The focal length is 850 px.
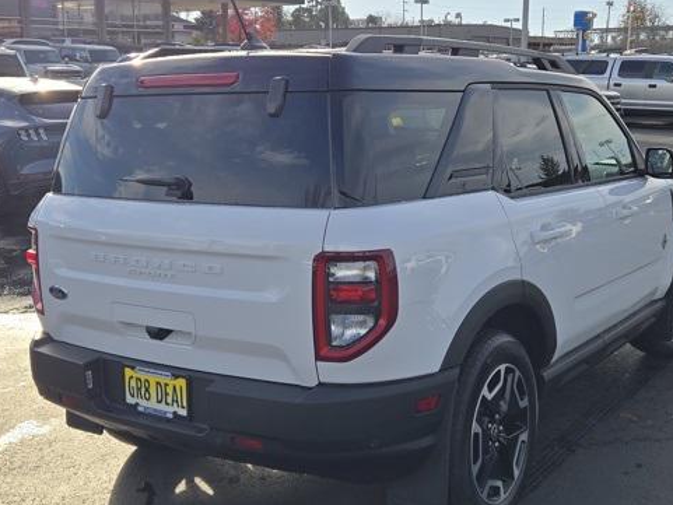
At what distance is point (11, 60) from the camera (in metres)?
15.8

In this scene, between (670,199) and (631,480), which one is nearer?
(631,480)

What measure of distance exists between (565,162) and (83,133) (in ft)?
7.15

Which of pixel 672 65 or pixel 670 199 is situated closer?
pixel 670 199

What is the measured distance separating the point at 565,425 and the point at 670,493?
0.79 m

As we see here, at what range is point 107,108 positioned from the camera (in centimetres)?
345

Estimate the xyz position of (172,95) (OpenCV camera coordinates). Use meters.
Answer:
(-0.62, -0.60, 3.26)

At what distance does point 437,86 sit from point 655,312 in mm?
2306

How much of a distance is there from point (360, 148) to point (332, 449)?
102cm

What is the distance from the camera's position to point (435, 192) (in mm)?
3114

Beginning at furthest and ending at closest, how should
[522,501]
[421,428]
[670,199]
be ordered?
[670,199], [522,501], [421,428]

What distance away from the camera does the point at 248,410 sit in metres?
2.89

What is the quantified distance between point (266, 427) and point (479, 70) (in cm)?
169

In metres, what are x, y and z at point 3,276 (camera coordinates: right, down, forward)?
(-2.90, 0.21, 7.50)

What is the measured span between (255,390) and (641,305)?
263 centimetres

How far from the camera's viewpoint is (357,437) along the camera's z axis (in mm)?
2822

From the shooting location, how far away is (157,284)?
3.09m

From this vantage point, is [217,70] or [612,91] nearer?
[217,70]

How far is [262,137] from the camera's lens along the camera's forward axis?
3.02m

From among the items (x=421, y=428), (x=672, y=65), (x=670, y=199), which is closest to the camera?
(x=421, y=428)

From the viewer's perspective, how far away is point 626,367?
5282mm

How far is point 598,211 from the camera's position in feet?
13.2

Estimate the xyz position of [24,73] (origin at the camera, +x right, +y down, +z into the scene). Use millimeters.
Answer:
(-5694, -3269, 15736)
